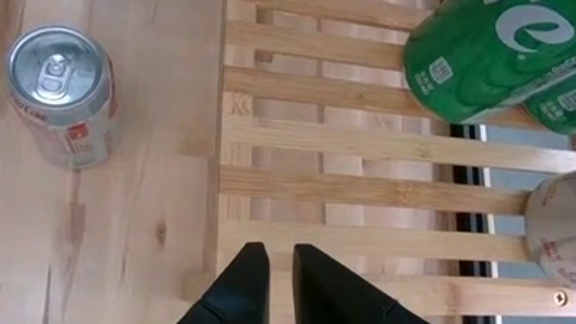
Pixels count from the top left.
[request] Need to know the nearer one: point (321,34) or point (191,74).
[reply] Point (321,34)
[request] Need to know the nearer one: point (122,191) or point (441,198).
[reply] Point (441,198)
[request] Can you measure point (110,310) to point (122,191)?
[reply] 94 millimetres
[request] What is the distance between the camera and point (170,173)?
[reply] 393 millimetres
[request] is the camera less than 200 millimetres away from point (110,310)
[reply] No
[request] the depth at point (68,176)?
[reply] 367 millimetres
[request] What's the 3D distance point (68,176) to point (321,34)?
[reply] 232 millimetres
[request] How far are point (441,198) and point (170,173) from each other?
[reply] 221 millimetres
